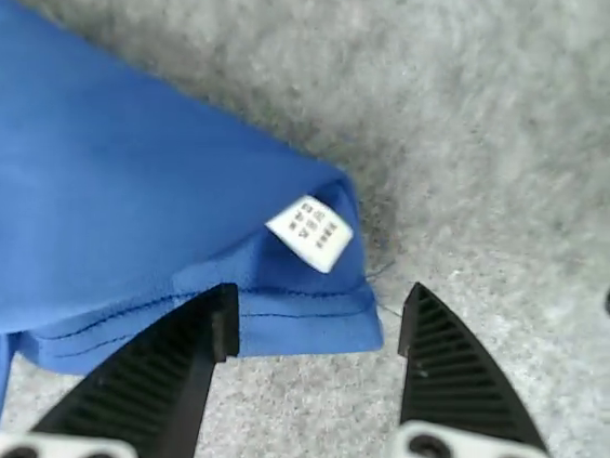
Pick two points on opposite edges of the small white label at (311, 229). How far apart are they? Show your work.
Actual size ~ 1.6 cm
Endpoints: (288, 207), (339, 256)
Apparent size = sqrt((339 - 288)**2 + (256 - 207)**2) = 71 px
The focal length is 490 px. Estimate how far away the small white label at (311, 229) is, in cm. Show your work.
Distance from the camera = focal length * actual size / apparent size = 490 * 1.6 / 71 = 11.0 cm
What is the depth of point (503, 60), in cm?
11.7
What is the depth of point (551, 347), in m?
0.141
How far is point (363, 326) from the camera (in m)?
0.135
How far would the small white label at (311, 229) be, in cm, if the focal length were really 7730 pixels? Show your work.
Distance from the camera = focal length * actual size / apparent size = 7730 * 1.6 / 71 = 174.2 cm
